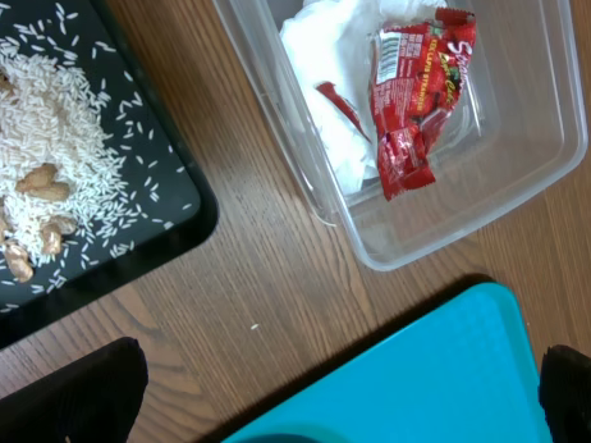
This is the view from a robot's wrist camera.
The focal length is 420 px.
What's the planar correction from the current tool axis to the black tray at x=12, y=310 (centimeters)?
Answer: 22.2 cm left / 10.6 cm down.
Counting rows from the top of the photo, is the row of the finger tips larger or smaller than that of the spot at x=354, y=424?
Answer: Smaller.
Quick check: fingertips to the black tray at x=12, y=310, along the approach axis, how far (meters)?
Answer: About 0.146 m.
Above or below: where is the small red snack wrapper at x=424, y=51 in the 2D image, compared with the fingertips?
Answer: Above.
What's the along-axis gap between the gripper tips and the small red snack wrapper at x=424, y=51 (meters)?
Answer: About 0.216 m.
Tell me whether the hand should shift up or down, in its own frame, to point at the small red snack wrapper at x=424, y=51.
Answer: Up.
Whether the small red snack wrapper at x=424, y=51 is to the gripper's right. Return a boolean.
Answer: True
